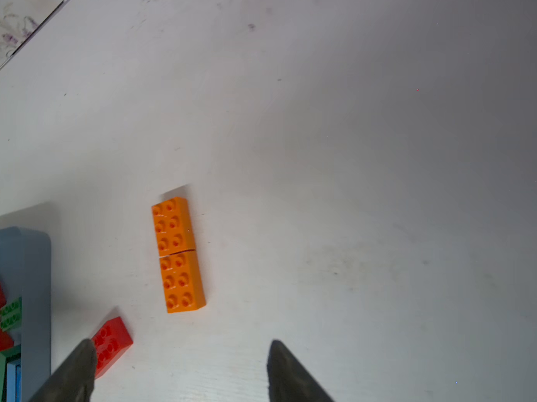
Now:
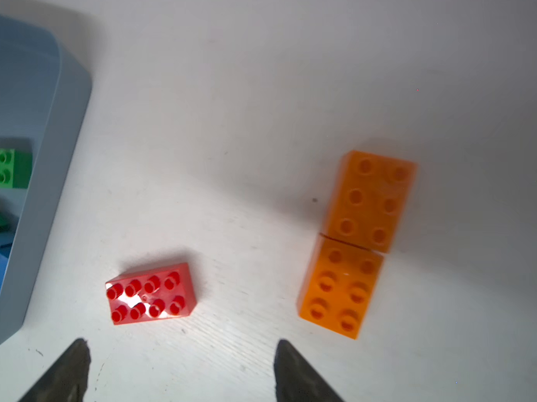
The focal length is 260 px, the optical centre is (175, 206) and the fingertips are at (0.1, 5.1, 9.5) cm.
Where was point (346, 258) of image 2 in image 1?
[168, 264]
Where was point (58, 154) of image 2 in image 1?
[38, 287]
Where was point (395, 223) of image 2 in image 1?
[183, 230]
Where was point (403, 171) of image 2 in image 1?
[170, 204]
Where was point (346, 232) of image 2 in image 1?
[163, 249]
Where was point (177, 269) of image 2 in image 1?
[108, 321]
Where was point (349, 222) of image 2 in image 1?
[161, 243]
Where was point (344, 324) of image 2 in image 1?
[184, 303]
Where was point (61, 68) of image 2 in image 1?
[25, 240]
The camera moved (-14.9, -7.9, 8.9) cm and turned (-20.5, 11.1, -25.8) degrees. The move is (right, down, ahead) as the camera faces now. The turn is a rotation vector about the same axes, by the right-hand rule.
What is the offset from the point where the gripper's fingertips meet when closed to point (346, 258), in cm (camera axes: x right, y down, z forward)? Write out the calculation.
Same point in image 1: (168, 264)
Lens distortion: small
Without the rotation = (168, 264) rotated by (20.5, -11.1, 25.8) degrees = (114, 152)
Parallax in x = 114 - 346 = -232 px
Pixels from centre = 114 - 175 = -61 px
Depth = (focal length * move right - pixels from centre * move ahead) / parallax = (260 * (-14.9) - (-61) * 8.9) / (-232) = (-3874 - (-542.9)) / (-232) = -3331.1 / (-232) = 14.4 cm
Right of the camera ≈ 9.5 cm
Down from the camera ≈ 2.7 cm
Offset = (right, down, depth) - fingertips = (9.5, 2.7, 14.4) - (0.1, 5.1, 9.5) = (9.4, -2.4, 4.9) cm
Between the fingers? no
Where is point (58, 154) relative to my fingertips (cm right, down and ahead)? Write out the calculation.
Same point in image 1: (38, 287)
Lens distortion: small
Without the rotation = (38, 287) rotated by (20.5, -11.1, 25.8) degrees = (-37, 110)
Parallax in x = -37 - 58 = -95 px
Pixels from centre = -37 - 175 = -212 px
Depth = (focal length * move right - pixels from centre * move ahead) / parallax = (260 * (-14.9) - (-212) * 8.9) / (-95) = (-3874 - (-1886.8)) / (-95) = -1987.2 / (-95) = 20.9 cm
Right of the camera ≈ -9.4 cm
Down from the camera ≈ -3.9 cm
Offset = (right, down, depth) - fingertips = (-9.4, -3.9, 20.9) - (0.1, 5.1, 9.5) = (-9.5, -9.0, 11.4) cm
Between the fingers? no
